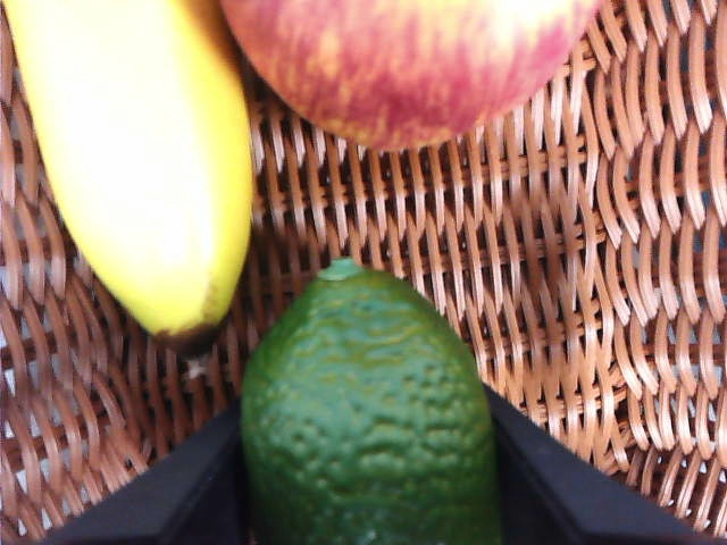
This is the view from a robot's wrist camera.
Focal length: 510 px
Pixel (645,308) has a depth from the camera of 5.3 in.
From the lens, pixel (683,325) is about 4.9 in away.
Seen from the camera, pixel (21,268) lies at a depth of 4.4 in.
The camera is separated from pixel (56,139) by 3.7 in.
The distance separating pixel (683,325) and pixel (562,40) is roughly 3.2 in.
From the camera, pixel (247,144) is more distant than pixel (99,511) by 1.4 in.
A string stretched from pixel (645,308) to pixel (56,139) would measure 5.4 in.
